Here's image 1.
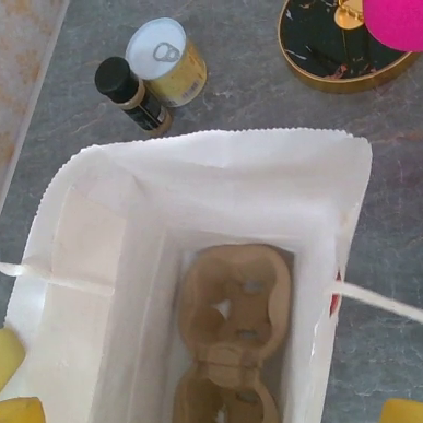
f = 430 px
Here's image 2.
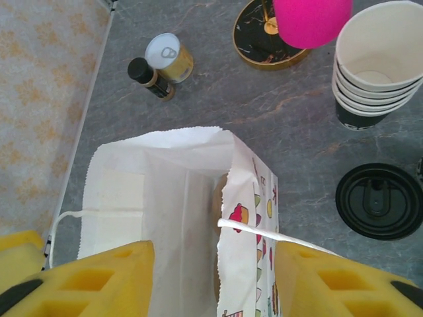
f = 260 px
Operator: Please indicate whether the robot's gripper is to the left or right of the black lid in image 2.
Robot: left
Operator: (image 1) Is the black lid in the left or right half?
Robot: left
